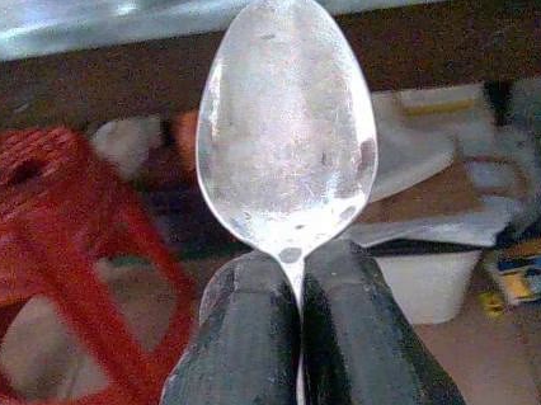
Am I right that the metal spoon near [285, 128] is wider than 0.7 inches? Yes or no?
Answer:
yes
